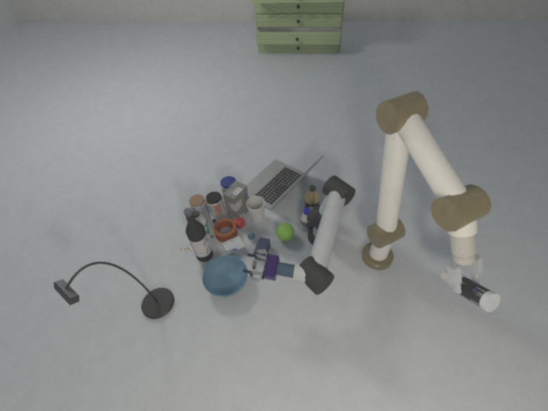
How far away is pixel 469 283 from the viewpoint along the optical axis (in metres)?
0.921

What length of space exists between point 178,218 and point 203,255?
307 mm

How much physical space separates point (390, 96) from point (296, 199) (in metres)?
1.154

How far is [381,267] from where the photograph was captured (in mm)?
1307

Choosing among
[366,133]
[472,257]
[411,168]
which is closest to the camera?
[472,257]

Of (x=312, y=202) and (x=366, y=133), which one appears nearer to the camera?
(x=312, y=202)

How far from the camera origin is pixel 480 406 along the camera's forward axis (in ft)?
3.269

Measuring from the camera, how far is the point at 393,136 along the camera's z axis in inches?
37.07

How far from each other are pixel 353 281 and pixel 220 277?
0.552m

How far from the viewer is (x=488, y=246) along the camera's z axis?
1376 millimetres

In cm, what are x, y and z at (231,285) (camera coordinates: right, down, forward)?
(-17.3, 32.8, 131.5)

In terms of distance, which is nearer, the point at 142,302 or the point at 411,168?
the point at 142,302

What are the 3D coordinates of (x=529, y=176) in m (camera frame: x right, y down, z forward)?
(1.306, -0.149, 1.635)

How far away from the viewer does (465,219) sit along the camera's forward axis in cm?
80.3

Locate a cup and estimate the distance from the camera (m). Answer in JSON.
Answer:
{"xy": [255, 205], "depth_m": 1.535}

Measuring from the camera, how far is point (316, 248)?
1.129m

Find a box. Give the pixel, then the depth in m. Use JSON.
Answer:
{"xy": [262, 245], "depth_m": 1.377}

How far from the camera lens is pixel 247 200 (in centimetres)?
148.7

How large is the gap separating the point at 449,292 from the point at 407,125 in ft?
2.424

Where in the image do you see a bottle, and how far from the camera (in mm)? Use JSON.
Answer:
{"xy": [198, 238], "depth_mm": 1274}
